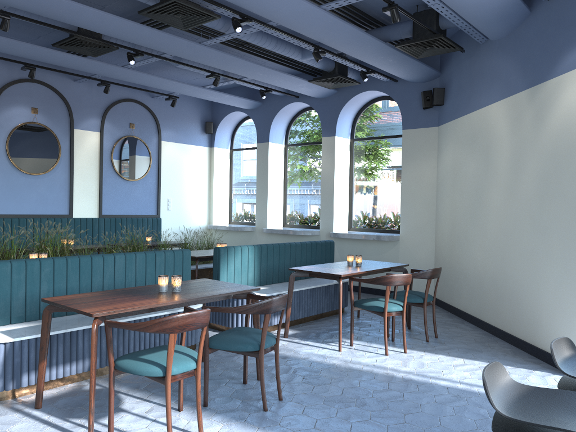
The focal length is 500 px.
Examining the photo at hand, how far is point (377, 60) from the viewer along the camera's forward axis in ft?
21.6

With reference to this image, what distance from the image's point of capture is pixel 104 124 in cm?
897

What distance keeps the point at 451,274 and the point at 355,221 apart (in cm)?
251

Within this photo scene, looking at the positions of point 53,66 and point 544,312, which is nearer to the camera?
point 544,312

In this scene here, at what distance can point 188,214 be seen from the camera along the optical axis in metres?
10.5

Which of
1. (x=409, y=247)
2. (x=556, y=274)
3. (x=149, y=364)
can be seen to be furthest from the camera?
(x=409, y=247)

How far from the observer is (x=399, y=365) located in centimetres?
451

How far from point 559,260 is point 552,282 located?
0.79 feet

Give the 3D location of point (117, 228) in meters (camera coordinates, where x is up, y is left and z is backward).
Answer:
(-0.22, 3.13, -9.17)

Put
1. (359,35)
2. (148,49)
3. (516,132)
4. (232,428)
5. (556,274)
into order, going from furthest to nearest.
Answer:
(148,49)
(359,35)
(516,132)
(556,274)
(232,428)

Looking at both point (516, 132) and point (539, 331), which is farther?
point (516, 132)

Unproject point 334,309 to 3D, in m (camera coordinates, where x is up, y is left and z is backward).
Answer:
(-1.23, -0.61, -6.53)

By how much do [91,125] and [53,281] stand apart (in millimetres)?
5375

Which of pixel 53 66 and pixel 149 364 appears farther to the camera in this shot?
pixel 53 66

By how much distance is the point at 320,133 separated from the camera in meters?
9.60

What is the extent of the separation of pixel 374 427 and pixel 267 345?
2.93ft

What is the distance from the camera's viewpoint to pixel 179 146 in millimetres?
10270

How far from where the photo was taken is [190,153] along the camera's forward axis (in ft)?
34.5

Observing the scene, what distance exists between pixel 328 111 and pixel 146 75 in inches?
124

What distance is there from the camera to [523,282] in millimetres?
5129

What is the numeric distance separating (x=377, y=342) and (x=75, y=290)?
3.04 m

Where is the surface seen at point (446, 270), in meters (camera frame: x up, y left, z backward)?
(-0.77, -2.26, -7.11)

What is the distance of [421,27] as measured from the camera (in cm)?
597
